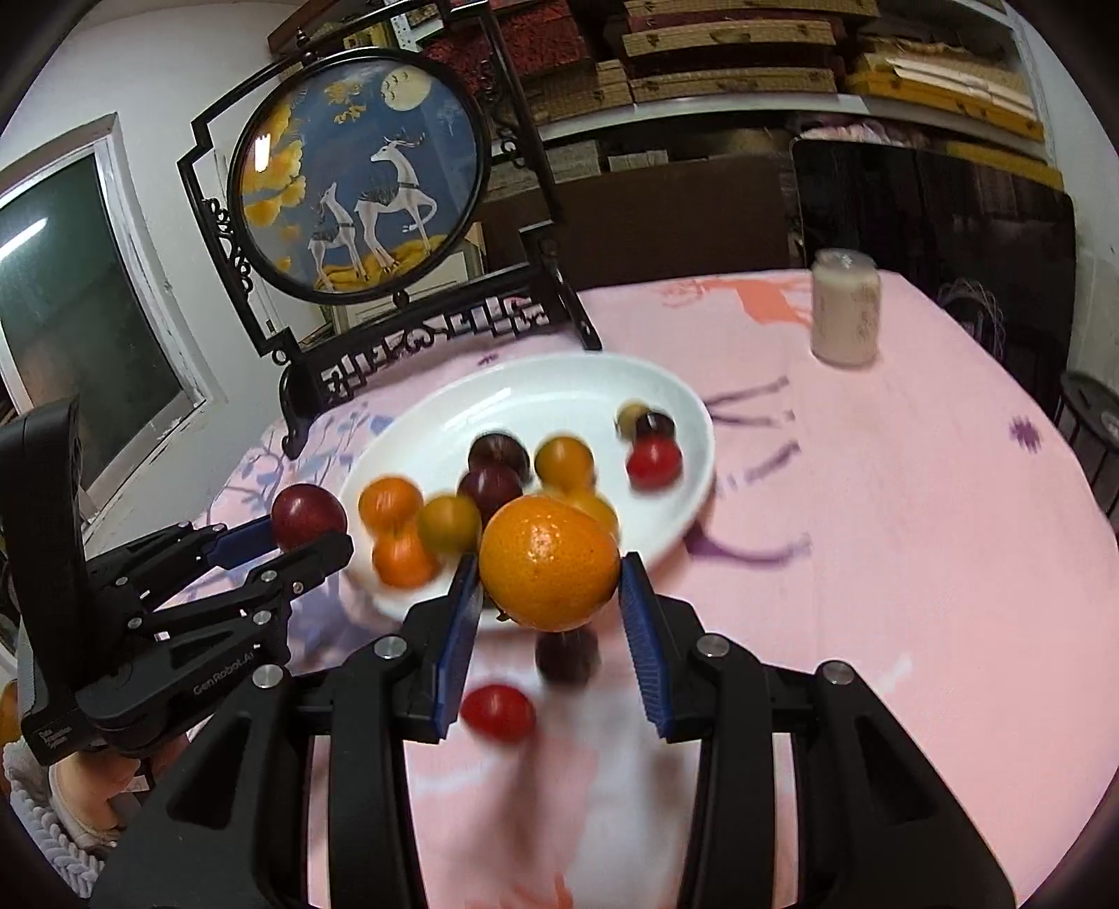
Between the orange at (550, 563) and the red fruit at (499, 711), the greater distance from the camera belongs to the red fruit.
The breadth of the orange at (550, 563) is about thirty-nine millimetres.
